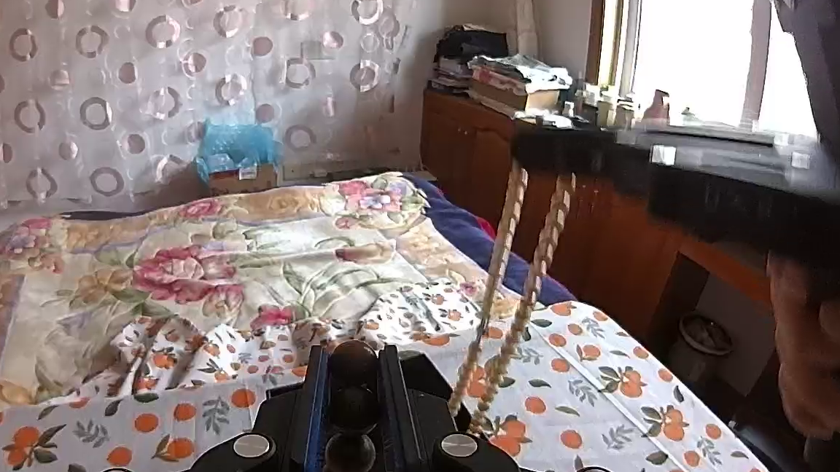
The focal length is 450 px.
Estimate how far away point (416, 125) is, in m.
2.281
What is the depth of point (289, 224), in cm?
129.3
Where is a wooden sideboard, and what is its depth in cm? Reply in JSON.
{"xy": [628, 263], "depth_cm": 129.3}
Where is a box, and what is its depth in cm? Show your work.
Pixel: (259, 178)
Edges: (208, 187), (277, 174)
Size in the image = √((277 - 208)² + (187 - 174)²) = 70 px
True size ≈ 30.2 cm
Depth = focal length · true size / size in the image = 450 · 30.2 / 70 = 194.1 cm
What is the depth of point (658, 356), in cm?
133.5
